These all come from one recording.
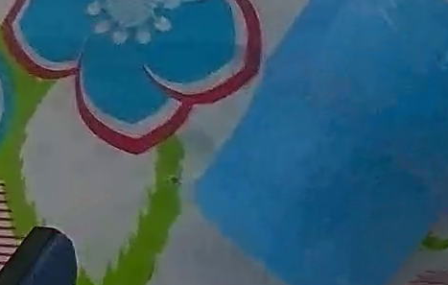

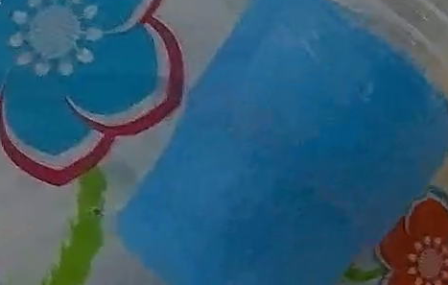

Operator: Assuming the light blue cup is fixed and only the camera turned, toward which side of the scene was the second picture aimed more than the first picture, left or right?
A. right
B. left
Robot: A
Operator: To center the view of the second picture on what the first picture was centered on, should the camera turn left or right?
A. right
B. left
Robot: B
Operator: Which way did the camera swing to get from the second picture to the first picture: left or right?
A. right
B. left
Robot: B
